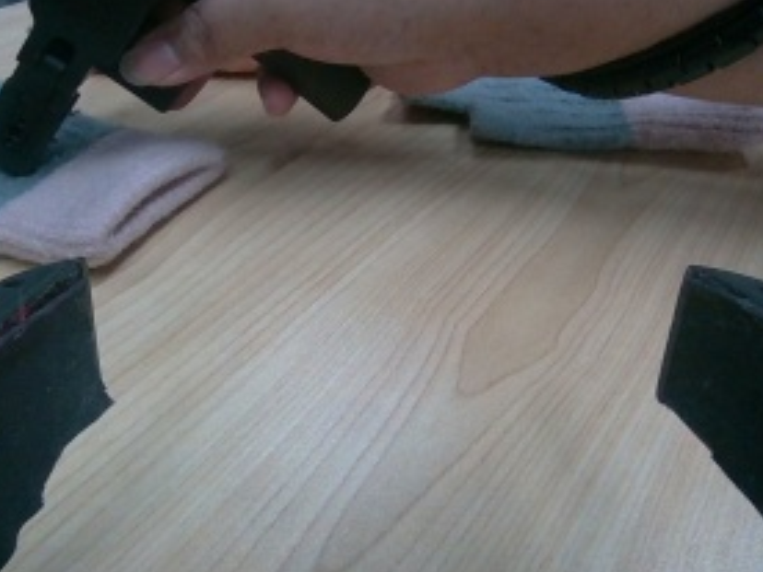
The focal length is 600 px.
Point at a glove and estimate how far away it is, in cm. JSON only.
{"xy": [523, 114], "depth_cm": 26.2}
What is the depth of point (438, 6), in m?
0.18
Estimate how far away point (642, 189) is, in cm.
23.2
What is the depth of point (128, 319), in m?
0.19
